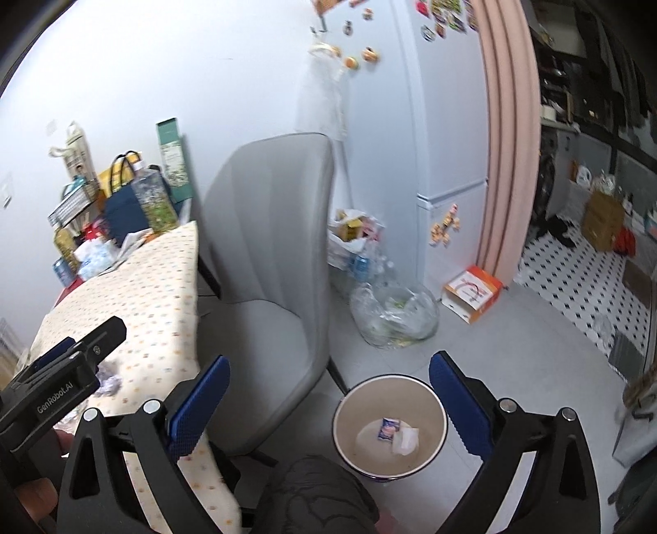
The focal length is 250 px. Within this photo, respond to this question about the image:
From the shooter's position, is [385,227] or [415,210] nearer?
[415,210]

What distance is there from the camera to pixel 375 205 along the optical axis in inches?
43.82

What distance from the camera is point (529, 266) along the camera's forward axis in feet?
4.071

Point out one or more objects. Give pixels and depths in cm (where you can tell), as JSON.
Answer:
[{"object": "orange box", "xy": [472, 294], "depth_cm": 105.2}, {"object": "trash", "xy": [109, 380]}, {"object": "pink curtain", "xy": [509, 144], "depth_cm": 71.8}, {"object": "small blue packet", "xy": [388, 429], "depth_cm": 61.9}, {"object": "white scrap", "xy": [407, 442], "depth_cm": 57.3}, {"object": "clear plastic bag", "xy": [394, 312]}]

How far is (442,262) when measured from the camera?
103.4cm

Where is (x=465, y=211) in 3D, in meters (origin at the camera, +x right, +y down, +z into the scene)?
(0.584, -0.300, 0.936)

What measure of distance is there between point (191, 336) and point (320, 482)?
0.295m

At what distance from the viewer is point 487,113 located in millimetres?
723

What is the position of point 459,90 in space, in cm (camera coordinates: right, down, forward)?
(46.7, -67.7, 61.2)

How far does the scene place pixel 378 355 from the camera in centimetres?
103.8

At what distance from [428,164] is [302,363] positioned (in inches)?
27.96

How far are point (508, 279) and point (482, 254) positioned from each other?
0.202 meters

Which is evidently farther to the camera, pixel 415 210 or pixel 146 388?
pixel 415 210

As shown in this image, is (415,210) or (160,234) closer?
(160,234)

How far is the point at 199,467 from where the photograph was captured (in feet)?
0.591

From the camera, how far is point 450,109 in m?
0.637

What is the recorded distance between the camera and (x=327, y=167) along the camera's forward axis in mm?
422

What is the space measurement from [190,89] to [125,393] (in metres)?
1.084
